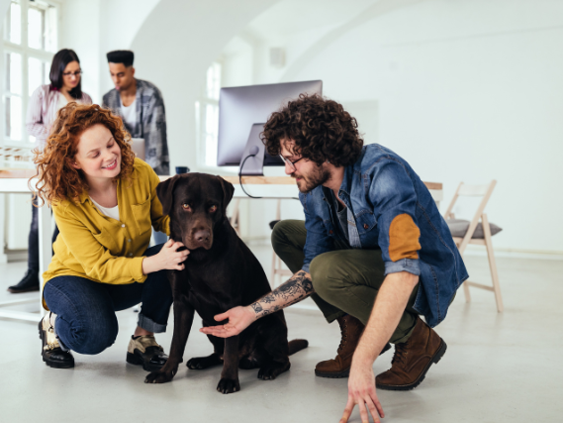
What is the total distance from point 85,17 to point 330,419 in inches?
211

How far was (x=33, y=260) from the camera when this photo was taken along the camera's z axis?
3.20 m

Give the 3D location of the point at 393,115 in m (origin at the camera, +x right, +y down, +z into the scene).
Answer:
(1.68, -1.44, 7.62)

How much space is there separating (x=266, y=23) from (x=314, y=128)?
7020mm

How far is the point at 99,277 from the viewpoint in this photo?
165 centimetres

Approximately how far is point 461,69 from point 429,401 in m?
6.55

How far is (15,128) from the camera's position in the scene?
17.5ft

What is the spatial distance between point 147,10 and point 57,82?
258cm

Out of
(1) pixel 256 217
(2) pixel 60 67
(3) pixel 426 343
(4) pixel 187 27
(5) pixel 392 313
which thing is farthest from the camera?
(1) pixel 256 217

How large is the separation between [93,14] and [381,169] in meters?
5.03

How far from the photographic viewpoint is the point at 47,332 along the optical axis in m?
1.78

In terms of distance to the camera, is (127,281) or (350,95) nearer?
(127,281)

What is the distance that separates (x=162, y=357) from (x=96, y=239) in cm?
46

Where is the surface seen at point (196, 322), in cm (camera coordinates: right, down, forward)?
(-43, 56, 255)

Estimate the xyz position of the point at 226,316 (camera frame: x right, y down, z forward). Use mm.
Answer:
(-163, 308, 1487)

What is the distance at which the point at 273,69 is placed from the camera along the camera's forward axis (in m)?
8.34

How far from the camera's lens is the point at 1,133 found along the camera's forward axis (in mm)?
4807

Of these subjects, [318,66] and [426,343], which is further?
[318,66]

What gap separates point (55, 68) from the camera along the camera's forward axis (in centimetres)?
294

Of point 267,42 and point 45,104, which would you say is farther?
point 267,42

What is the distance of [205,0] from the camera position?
5533 millimetres

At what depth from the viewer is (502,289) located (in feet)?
12.5

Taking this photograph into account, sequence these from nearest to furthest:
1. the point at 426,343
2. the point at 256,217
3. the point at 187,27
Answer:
1. the point at 426,343
2. the point at 187,27
3. the point at 256,217
